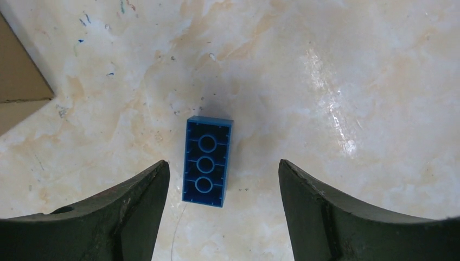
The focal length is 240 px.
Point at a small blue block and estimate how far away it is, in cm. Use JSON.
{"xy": [208, 130], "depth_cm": 16.6}
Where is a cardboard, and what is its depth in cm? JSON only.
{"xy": [26, 92], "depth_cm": 17.3}
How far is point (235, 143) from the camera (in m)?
0.187
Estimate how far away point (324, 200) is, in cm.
8.5
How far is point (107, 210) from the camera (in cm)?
7.3
